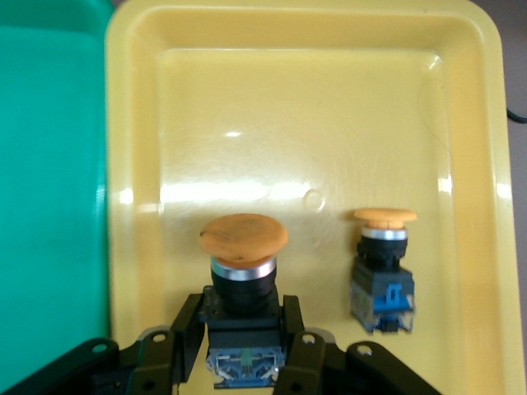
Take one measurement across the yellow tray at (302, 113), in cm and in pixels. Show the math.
Actual size ≈ 26.4 cm
Edge pixels: (110, 197), (510, 197)
Apparent size = 510 − 110 = 400 px
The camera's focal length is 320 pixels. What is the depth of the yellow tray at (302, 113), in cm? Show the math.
Depth = focal length × actual size / apparent size = 320 × 26.4 / 400 = 21.1 cm
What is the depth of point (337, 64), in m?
0.24
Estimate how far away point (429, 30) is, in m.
0.23
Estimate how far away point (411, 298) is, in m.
0.20
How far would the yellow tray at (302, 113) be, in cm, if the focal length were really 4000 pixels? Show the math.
Depth = focal length × actual size / apparent size = 4000 × 26.4 / 400 = 264.0 cm
